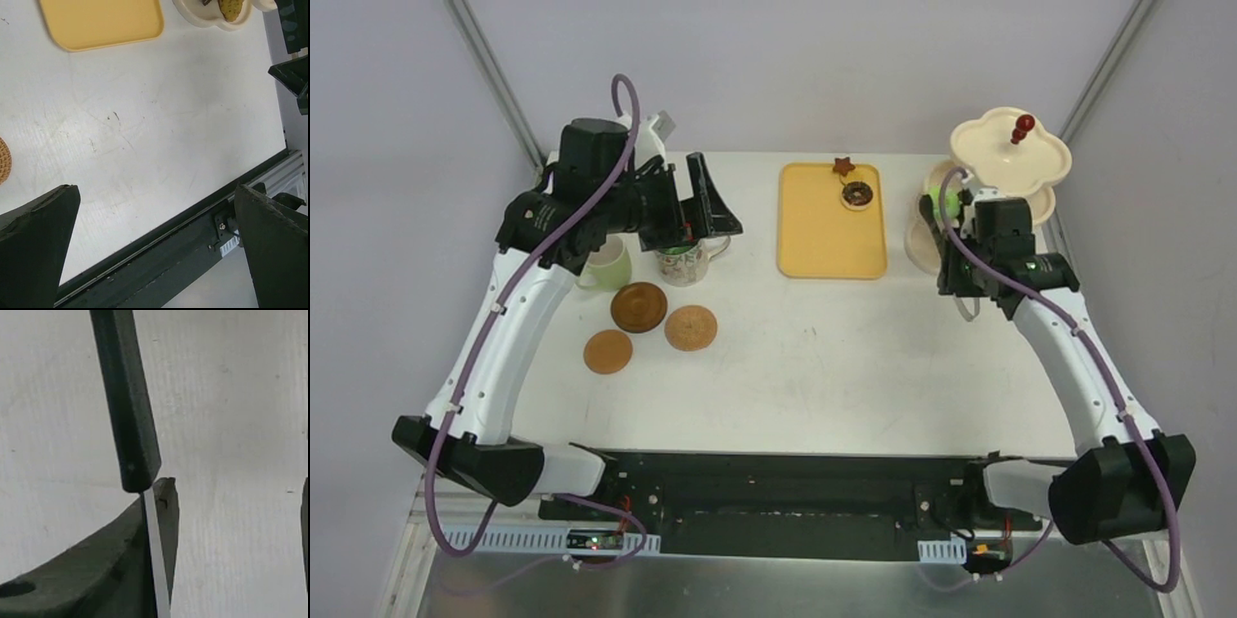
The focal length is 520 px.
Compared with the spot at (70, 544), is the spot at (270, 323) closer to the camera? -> Yes.
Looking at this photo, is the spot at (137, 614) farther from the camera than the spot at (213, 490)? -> No.
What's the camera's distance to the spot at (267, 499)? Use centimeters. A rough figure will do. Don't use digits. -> Thirty-one centimetres.
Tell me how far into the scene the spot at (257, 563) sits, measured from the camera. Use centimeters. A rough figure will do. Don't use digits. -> Thirty-three centimetres.
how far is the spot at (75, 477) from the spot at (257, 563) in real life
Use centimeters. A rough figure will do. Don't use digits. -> Twelve centimetres.
